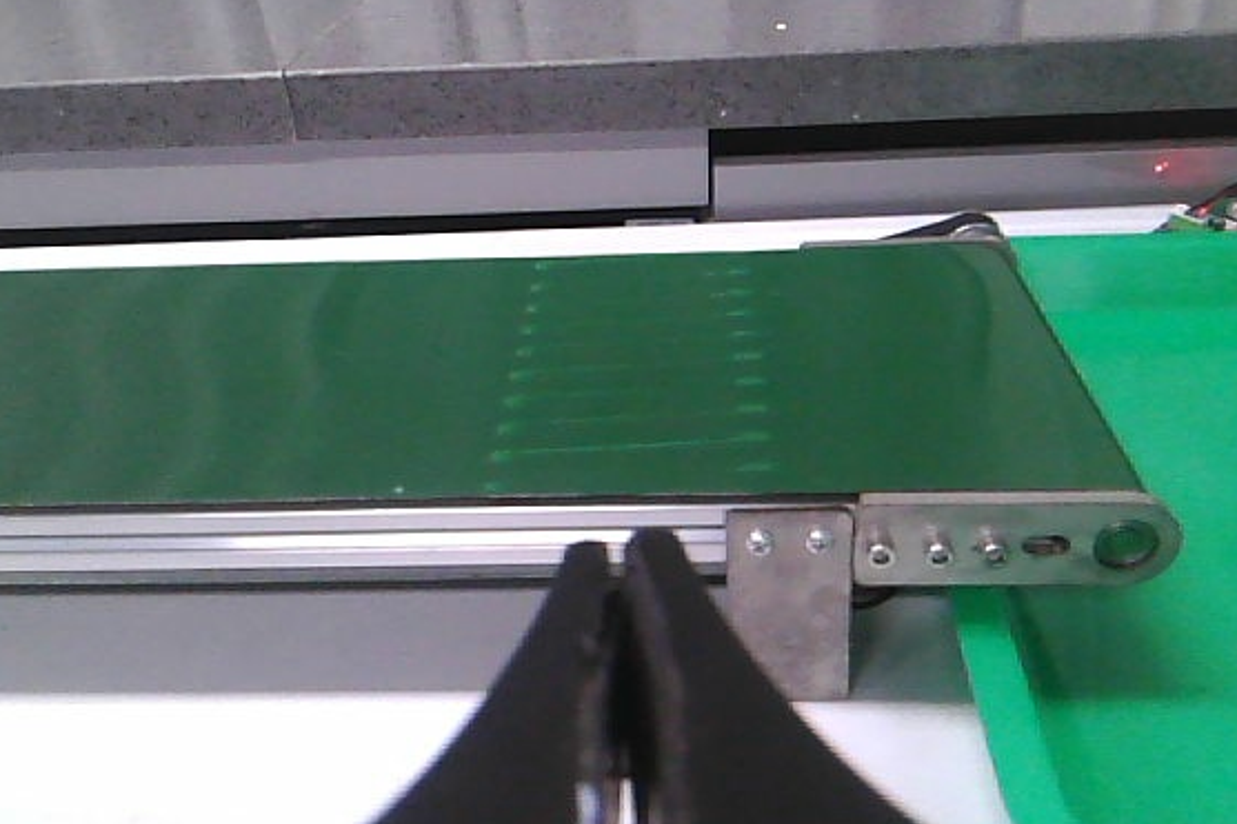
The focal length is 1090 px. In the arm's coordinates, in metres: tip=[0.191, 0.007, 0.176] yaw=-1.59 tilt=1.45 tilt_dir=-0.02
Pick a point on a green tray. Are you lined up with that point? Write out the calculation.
Green tray: at (1175, 480)
Where the gripper would land, going straight down: below the image
Offset right in the image ≈ 0.189 m
Offset up in the image ≈ 0.231 m
Image right, in the arm's axes = (cos(yaw), sin(yaw)) = (cos(-1.59), sin(-1.59)) = (-0.019, -1.000)
Image up, in the arm's axes = (-sin(yaw), cos(yaw)) = (1.000, -0.019)
Move = offset right · image right + offset up · image up = 0.189 · (-0.019, -1.000) + 0.231 · (1.000, -0.019) = (0.227, -0.193) m
Goal = tip + move = (0.191, 0.007) + (0.227, -0.193) = (0.418, -0.186) m
Length of the move = √(0.227² + (-0.193)²) = 0.298 m
Lined up (within 0.02 m)? 0.298 ≥ 0.02, so no
